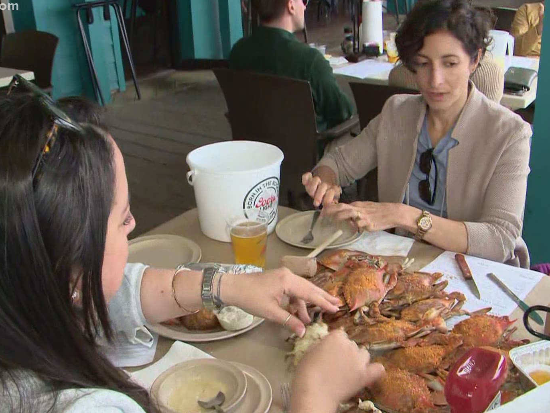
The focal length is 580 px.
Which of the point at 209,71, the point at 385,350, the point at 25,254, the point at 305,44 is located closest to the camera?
the point at 25,254

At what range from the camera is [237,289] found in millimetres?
1171

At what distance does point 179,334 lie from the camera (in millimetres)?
1207

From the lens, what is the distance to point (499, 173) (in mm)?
1615

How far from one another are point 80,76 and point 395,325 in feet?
17.6

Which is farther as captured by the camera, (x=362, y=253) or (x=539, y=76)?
(x=539, y=76)

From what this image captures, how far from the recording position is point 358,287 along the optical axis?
1.20 m

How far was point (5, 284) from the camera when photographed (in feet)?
2.37

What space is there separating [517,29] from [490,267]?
293 cm

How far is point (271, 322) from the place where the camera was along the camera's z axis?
1.23 m

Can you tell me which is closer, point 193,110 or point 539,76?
point 539,76

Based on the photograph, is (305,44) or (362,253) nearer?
(362,253)

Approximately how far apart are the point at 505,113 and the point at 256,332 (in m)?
1.00

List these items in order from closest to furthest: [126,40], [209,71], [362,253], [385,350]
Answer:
[385,350], [362,253], [126,40], [209,71]

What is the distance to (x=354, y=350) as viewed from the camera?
3.15ft

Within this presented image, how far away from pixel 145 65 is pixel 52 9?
2.08 meters

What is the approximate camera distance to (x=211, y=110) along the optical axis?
5.86 meters

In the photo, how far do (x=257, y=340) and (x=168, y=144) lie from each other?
13.2 ft

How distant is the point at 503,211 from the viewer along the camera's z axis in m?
1.57

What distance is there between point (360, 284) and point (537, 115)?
128 centimetres

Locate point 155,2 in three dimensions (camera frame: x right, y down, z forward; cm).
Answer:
(-142, -245, 707)

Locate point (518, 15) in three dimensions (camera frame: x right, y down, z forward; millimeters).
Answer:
(1624, -1275, 3751)

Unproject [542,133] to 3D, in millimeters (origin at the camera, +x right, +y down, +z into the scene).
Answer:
(994, -269, 2086)
